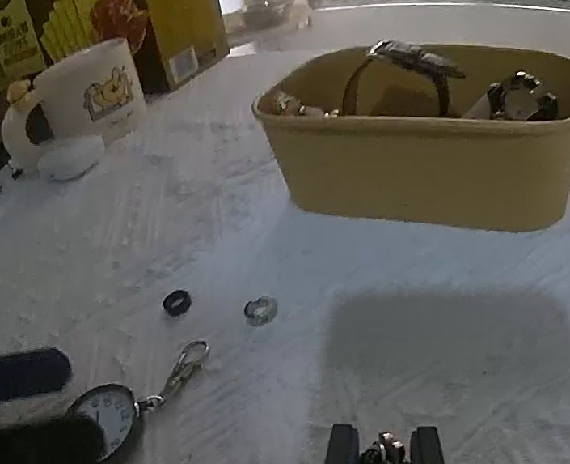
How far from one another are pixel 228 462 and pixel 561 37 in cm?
193.2

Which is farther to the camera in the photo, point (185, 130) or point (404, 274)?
point (185, 130)

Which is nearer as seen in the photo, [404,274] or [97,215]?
[404,274]

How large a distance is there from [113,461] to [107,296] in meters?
0.102

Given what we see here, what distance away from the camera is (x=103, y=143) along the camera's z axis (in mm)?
406

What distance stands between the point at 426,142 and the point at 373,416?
0.368 ft

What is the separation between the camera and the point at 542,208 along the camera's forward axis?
0.646 feet

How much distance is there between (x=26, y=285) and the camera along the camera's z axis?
11.00 inches

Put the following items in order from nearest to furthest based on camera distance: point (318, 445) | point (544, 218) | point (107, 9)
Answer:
point (318, 445), point (544, 218), point (107, 9)

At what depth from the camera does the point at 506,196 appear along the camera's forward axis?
0.197m

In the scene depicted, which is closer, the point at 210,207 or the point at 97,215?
the point at 210,207

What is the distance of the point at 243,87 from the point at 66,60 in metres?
0.190

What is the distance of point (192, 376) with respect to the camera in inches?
7.33

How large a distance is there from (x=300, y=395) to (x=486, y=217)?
11.5 centimetres

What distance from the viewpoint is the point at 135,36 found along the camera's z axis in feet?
1.611

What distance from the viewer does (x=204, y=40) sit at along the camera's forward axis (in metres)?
0.551

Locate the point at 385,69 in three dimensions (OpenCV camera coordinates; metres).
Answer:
(0.060, -0.105, 0.300)

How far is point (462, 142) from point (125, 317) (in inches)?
6.69

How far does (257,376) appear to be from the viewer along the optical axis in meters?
0.178

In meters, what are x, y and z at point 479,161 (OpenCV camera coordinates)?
(0.078, -0.031, 0.192)

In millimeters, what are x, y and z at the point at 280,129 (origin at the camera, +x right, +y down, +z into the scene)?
(-3, -48, 232)

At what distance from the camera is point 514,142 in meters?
0.179

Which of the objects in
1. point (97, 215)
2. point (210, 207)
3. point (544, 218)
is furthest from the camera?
point (97, 215)
